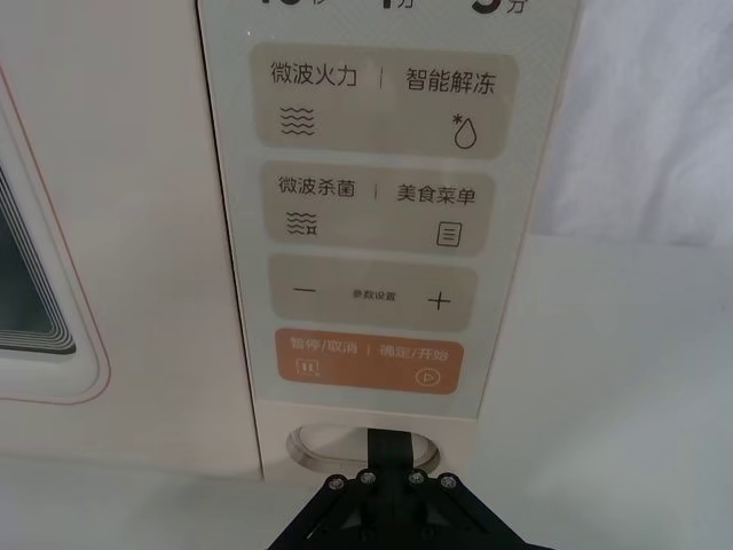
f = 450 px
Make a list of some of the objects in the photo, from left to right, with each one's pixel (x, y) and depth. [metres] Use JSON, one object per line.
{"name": "white microwave oven", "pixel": [229, 232], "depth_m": 0.123}
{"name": "white cloth", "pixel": [640, 149], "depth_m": 0.451}

